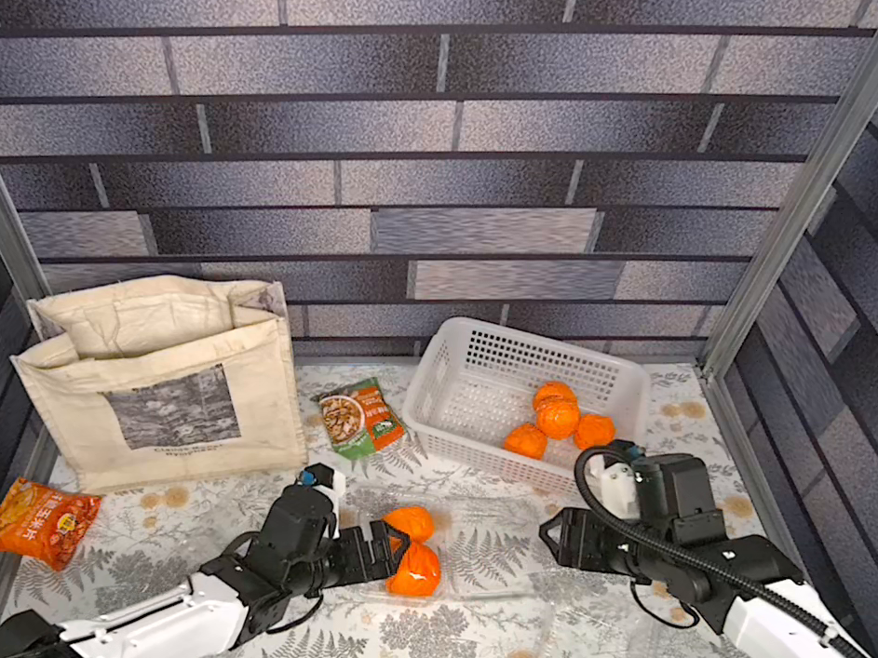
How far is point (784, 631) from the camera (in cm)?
51.4
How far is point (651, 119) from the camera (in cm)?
94.2
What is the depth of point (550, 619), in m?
0.921
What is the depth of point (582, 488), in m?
0.640
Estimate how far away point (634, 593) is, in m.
0.712
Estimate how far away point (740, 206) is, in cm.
104.0
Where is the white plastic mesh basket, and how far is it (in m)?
(473, 384), 1.193 m
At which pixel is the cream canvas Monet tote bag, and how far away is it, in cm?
(141, 381), 87.2 cm
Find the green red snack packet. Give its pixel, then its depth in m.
(358, 419), 1.125 m
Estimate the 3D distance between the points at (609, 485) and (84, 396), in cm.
67.0
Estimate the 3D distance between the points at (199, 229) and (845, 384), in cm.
97.5
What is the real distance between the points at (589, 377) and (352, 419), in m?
0.402
